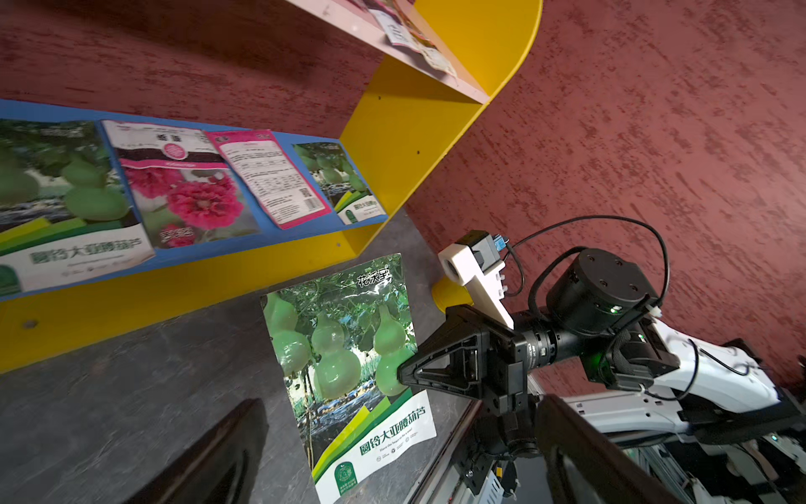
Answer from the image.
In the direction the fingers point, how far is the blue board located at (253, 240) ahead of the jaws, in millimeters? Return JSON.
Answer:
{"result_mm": 261}
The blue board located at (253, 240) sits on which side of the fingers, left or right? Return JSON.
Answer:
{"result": "left"}
